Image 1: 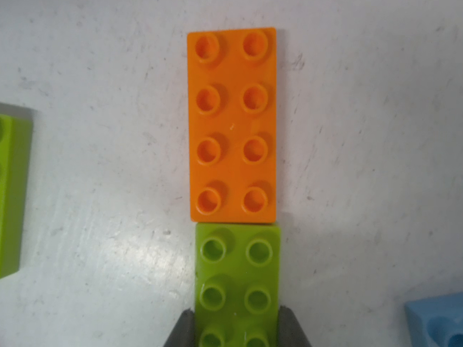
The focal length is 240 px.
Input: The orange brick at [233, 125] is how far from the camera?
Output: It's 8.3cm away.
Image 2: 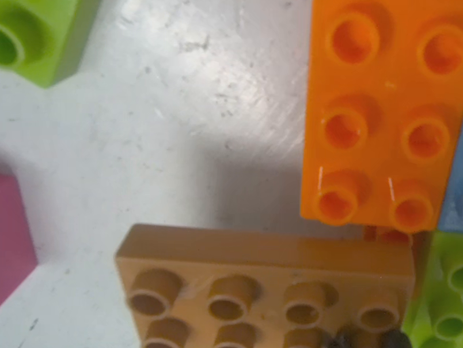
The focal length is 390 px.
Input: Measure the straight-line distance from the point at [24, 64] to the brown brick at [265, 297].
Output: That's roughly 7.1cm.
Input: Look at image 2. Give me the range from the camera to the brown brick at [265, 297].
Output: The camera is 9.5cm from the brown brick at [265, 297].
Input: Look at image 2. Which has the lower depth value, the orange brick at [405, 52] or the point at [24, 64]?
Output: The orange brick at [405, 52] is the nearer one.
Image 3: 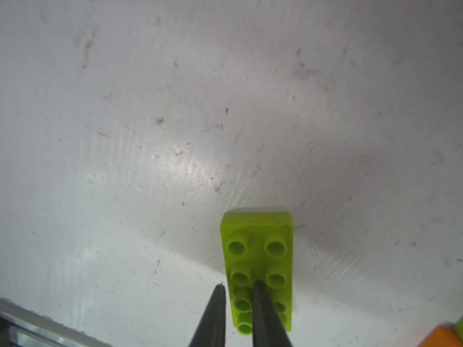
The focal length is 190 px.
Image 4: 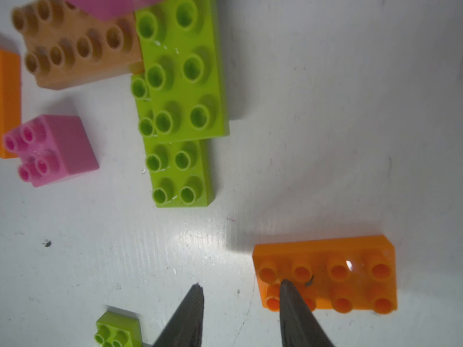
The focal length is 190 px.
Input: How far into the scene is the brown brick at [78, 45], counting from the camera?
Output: I'd estimate 8.0cm.
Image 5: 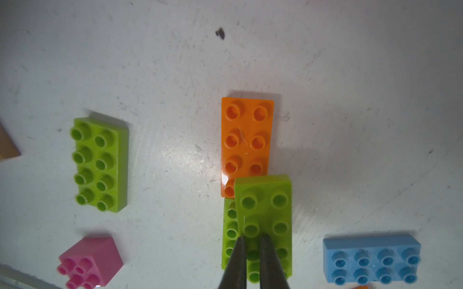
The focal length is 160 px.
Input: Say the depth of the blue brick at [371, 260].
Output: I'd say 11.9cm.
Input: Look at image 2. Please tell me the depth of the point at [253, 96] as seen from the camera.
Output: That's 9.7cm.
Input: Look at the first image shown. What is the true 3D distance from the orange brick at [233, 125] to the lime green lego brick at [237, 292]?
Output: Around 5.4cm.
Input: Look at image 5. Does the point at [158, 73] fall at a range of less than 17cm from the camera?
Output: yes
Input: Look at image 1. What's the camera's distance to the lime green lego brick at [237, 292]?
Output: About 8.3cm.
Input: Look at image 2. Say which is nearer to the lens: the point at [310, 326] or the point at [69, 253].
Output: It's the point at [310, 326].
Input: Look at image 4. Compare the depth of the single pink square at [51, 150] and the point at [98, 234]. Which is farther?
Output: The point at [98, 234], I'd say.
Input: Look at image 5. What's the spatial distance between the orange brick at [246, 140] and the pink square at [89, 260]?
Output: Looks like 15.8cm.
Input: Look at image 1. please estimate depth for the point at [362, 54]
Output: 9.1cm, roughly.
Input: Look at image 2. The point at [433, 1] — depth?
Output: The camera is 6.3cm from the point at [433, 1].
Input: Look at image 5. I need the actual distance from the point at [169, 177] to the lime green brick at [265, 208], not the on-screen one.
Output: My estimate is 7.6cm.
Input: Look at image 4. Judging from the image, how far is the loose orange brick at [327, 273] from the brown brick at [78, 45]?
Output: ~14.7cm
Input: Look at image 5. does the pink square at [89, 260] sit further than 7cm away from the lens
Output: yes
